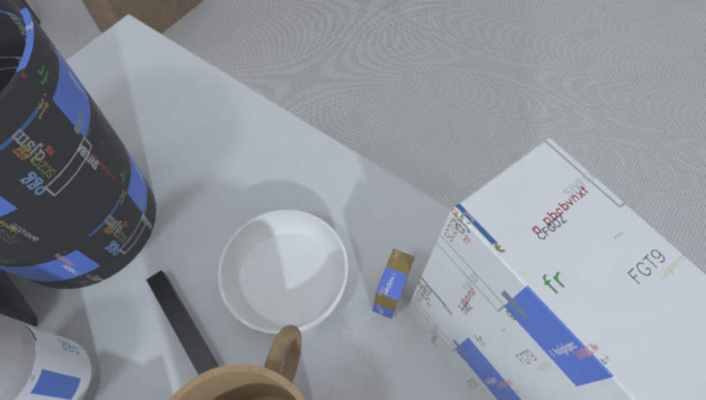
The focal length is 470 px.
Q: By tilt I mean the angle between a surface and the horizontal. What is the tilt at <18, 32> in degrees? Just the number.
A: 90
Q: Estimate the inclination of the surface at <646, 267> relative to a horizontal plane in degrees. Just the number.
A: 0
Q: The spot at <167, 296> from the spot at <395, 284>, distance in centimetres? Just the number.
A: 18.0
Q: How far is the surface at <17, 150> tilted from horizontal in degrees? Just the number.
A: 90
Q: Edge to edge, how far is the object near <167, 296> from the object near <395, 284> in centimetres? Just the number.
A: 12.1
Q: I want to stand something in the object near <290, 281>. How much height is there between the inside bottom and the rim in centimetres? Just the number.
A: 2.5
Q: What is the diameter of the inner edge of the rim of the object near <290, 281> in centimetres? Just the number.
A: 9.6
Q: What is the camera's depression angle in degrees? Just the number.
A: 63
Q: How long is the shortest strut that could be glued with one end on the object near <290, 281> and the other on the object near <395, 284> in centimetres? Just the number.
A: 2.4
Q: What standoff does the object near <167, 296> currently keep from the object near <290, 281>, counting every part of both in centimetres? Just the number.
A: 3.0
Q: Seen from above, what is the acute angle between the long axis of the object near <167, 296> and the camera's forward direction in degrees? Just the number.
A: 38
